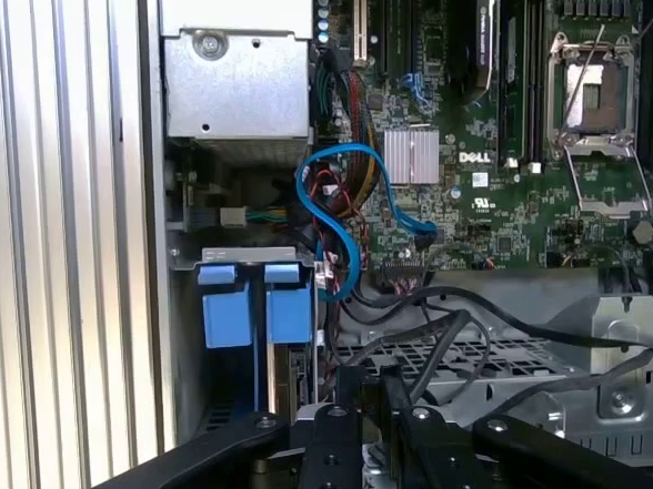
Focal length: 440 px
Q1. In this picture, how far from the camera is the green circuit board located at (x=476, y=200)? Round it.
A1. 37 cm

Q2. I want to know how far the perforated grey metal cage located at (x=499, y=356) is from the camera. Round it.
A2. 33 cm

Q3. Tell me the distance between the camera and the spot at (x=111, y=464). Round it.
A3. 35 cm

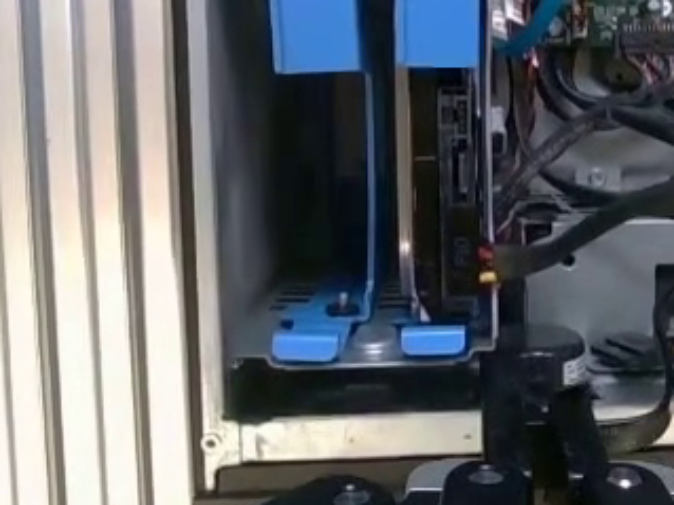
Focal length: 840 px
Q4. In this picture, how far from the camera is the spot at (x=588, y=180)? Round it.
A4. 35 cm

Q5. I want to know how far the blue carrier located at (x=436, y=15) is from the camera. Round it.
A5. 21 cm

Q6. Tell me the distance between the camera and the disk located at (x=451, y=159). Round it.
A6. 22 cm

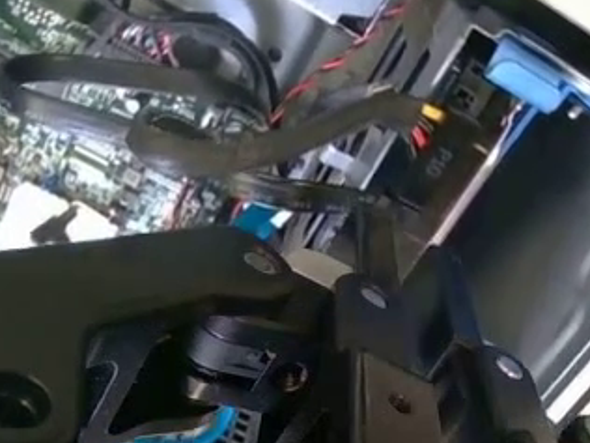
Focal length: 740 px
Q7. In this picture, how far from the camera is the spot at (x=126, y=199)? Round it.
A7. 34 cm

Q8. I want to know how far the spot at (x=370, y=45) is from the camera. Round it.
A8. 23 cm

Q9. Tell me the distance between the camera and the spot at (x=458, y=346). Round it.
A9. 12 cm

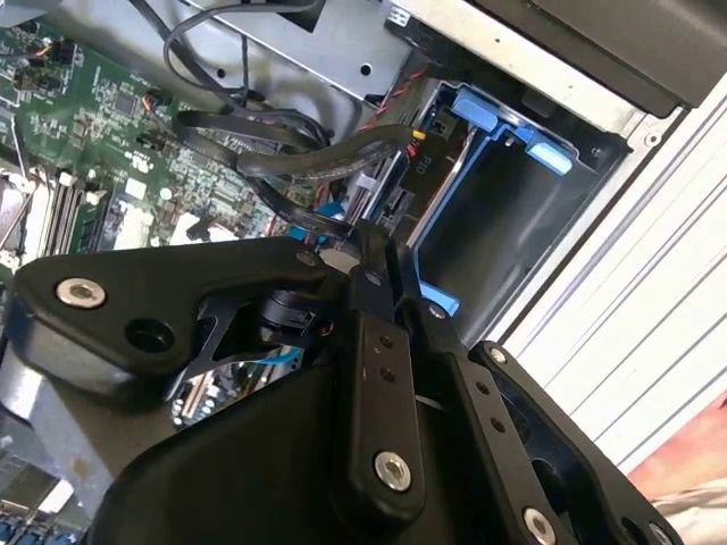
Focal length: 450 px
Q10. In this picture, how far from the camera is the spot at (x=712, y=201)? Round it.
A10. 31 cm

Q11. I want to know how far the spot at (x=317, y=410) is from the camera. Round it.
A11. 8 cm

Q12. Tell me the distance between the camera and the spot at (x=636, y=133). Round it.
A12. 15 cm

